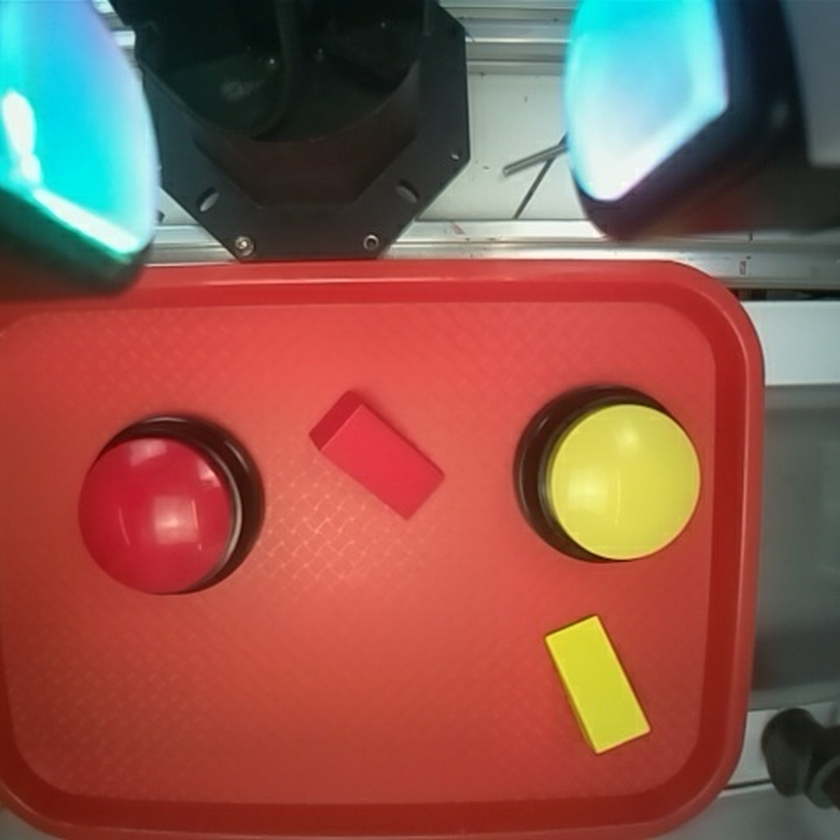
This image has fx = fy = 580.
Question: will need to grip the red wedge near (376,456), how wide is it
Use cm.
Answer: 3.1

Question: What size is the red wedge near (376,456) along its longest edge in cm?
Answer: 6.5

